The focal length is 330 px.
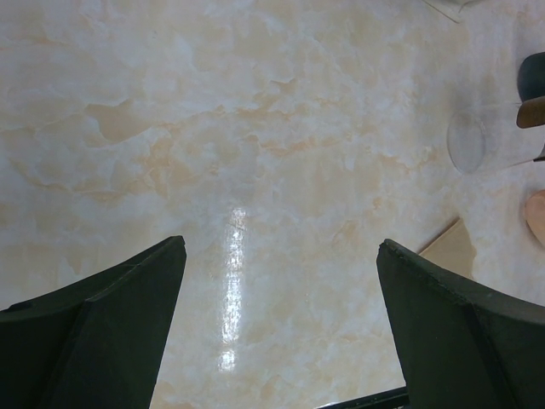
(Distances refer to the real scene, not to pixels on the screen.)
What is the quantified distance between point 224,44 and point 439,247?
13.11 inches

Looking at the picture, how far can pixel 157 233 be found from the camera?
25.0cm

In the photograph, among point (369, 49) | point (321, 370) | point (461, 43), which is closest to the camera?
point (321, 370)

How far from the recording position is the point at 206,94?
26.9cm

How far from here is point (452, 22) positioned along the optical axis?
42.5cm

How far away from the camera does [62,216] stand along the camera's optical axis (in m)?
0.221

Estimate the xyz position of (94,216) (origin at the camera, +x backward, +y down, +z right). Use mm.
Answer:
(-230, 8, -127)

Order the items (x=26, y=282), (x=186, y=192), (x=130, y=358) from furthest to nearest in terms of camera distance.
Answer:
(x=186, y=192) > (x=26, y=282) > (x=130, y=358)

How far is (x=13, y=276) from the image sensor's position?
208 mm

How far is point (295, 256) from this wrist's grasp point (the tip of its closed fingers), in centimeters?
16.4

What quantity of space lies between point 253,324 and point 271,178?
12.8 cm

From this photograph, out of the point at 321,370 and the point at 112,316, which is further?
the point at 321,370

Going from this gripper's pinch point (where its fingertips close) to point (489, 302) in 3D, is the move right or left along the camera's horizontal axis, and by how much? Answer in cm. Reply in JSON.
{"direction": "right", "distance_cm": 5.0}

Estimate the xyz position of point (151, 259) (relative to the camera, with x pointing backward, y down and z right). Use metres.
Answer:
(-0.115, 0.019, -0.043)

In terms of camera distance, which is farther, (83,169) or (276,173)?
(276,173)

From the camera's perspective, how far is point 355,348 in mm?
346

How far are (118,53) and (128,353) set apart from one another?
219 millimetres

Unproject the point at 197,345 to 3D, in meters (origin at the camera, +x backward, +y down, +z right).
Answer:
(-0.265, 0.112, -0.063)

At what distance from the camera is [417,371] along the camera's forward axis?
104 millimetres

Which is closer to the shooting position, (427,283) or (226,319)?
(427,283)

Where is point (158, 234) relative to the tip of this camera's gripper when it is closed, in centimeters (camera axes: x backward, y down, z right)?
(-10.1, 0.3, -9.0)

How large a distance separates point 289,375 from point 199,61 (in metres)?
0.285

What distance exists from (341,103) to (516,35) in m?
0.376

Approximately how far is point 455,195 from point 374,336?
0.210m

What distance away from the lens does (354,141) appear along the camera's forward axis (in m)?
0.344

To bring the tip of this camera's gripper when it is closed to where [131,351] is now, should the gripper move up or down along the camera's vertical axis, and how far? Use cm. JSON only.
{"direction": "down", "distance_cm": 2.5}

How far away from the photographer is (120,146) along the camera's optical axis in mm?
238
